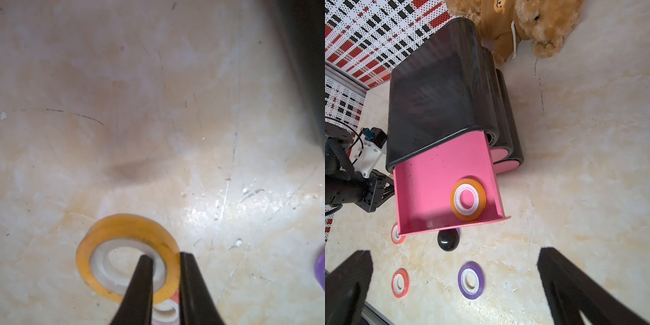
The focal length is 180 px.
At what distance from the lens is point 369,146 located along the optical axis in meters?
0.33

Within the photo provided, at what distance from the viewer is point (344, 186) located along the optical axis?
273 mm

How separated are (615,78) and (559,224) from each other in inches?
9.78

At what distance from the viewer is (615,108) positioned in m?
0.34

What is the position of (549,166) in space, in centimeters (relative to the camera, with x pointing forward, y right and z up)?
(35.8, 10.6, -0.6)

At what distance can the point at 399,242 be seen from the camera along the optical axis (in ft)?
1.48

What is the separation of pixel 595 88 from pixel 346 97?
904mm

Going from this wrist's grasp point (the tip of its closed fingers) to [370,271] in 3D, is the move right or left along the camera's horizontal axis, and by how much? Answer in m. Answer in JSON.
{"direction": "left", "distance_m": 0.046}

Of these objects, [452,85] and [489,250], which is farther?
[489,250]

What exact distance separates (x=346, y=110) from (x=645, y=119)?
96.1 centimetres

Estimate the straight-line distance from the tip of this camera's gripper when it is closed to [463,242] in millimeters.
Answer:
310

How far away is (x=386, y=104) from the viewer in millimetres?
662

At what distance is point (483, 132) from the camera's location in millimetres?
238

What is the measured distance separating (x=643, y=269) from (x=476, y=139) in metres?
0.27

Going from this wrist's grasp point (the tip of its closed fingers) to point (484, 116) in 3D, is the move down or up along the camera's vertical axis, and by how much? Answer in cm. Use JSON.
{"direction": "up", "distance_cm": 10.6}

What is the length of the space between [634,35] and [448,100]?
34.1 centimetres

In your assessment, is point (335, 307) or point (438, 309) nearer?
point (335, 307)

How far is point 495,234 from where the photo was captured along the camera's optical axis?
362 millimetres

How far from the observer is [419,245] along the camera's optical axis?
424 mm

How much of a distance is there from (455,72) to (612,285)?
0.35 meters

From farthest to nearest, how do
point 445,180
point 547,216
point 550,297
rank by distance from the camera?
point 547,216, point 445,180, point 550,297

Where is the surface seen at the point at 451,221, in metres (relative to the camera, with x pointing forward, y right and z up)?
(0.265, -0.055, -0.081)

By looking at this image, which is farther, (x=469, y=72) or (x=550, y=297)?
(x=469, y=72)

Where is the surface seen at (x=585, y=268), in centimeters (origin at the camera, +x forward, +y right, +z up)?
(30.0, 13.7, -14.3)

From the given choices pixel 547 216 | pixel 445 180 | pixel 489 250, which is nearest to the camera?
pixel 445 180

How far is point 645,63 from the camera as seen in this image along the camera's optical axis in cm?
34.2

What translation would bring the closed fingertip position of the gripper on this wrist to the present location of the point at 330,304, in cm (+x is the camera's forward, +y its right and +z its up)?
(-3.3, -4.3, -0.2)
